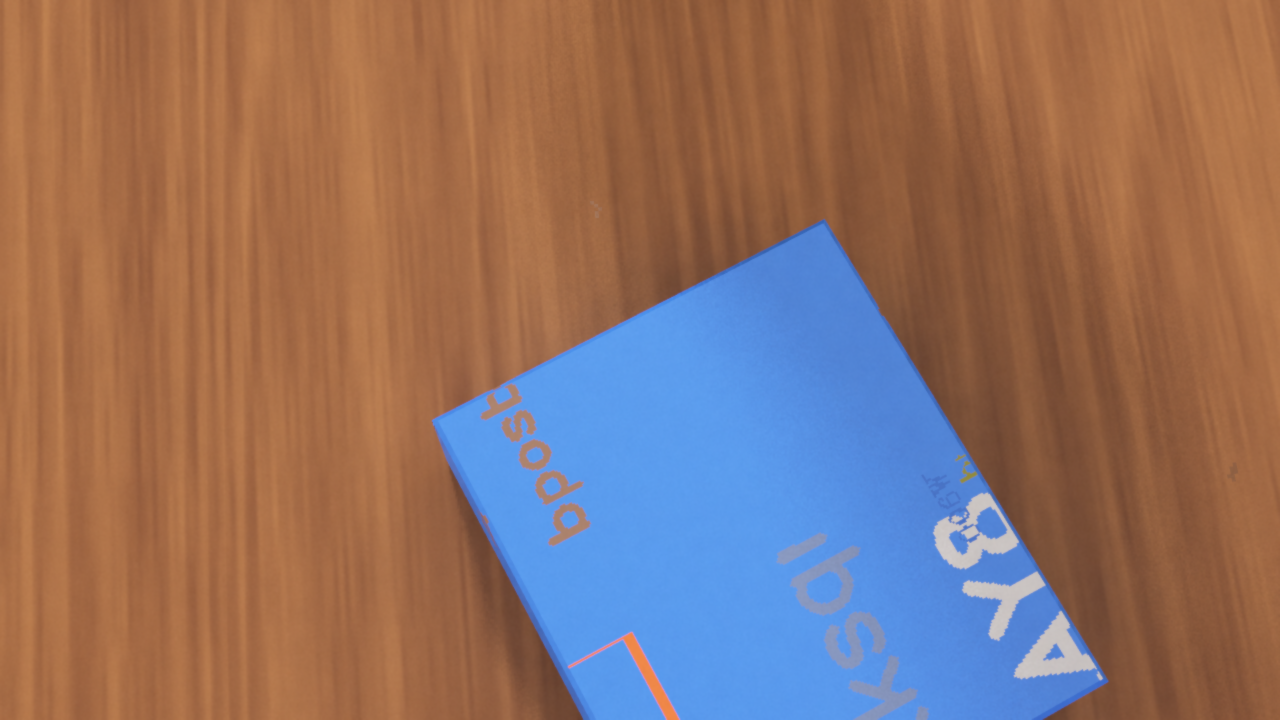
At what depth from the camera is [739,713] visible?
0.938 feet

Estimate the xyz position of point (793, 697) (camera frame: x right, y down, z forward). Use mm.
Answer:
(24, 52, 287)

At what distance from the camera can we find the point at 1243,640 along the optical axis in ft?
1.042

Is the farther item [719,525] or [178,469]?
[178,469]

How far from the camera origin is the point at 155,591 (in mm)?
319

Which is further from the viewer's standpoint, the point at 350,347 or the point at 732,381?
the point at 350,347

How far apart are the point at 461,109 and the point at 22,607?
0.389ft

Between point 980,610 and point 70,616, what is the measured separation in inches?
6.04

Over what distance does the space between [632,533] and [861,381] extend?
45mm

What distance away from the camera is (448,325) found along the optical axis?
1.095 feet

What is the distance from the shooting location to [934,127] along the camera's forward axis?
0.346 metres

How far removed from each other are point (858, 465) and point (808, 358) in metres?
0.020

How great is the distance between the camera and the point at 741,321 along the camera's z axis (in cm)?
30.5

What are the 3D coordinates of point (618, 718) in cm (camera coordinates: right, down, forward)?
(-0.3, 5.5, 28.6)

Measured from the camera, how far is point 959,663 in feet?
0.946

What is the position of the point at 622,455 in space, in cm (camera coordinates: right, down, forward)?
(-0.3, 1.5, 29.8)

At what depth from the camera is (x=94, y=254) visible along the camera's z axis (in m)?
0.337

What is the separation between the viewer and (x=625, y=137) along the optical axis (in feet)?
1.132

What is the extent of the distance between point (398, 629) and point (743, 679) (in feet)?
0.213

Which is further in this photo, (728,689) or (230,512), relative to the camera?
(230,512)

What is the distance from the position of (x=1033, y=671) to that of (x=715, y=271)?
0.094 m
